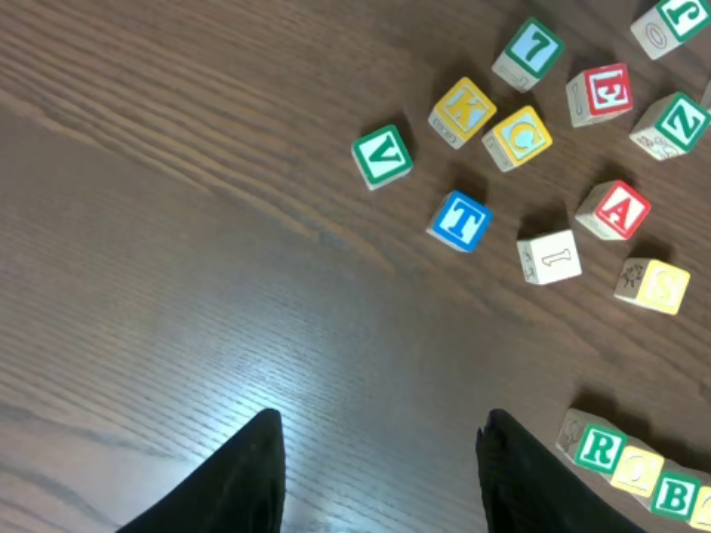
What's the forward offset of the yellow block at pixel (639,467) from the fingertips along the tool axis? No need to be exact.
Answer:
16 cm
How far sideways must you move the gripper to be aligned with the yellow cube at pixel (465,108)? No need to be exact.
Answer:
right: 6 cm
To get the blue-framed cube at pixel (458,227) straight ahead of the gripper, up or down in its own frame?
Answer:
down
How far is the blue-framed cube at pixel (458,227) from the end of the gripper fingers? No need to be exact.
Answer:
23 cm
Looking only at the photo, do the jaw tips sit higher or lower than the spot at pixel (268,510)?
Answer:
higher
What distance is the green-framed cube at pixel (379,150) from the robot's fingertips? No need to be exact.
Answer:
23 cm
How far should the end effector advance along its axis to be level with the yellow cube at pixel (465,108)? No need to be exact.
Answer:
25 cm
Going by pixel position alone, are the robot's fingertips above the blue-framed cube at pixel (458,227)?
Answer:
no
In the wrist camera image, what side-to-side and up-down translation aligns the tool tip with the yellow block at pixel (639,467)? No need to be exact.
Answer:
right: 18 cm; down: 19 cm
